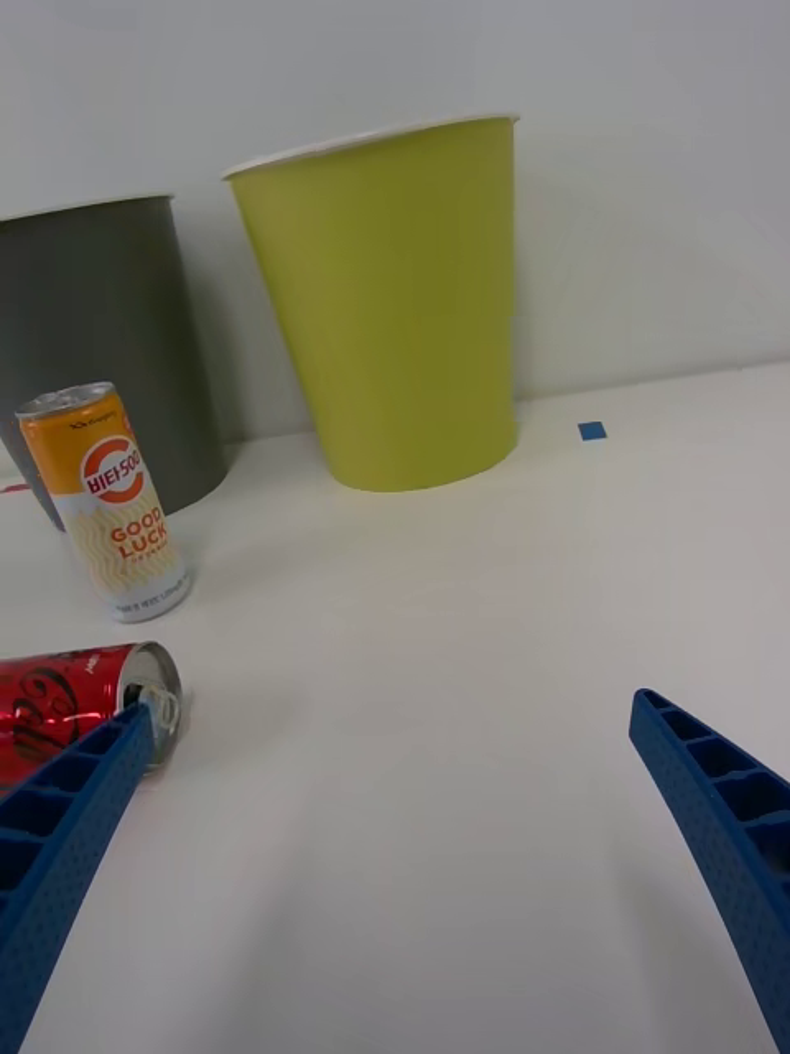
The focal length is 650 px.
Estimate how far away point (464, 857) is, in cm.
21.5
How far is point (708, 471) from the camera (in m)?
0.424
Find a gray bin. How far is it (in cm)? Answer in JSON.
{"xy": [107, 290], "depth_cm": 44.3}
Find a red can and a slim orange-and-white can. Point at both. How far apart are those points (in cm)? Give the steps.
Red can: pixel (40, 708), depth ≈ 25.4 cm
Slim orange-and-white can: pixel (86, 452), depth ≈ 33.8 cm
Gap across the image ≈ 11.4 cm
Depth gap = 33.8 - 25.4 = 8.4 cm
Distance = √(gap across the image² + depth gap²) = √(11.4² + 8.4²) = 14.2 cm
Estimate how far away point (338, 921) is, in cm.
20.3
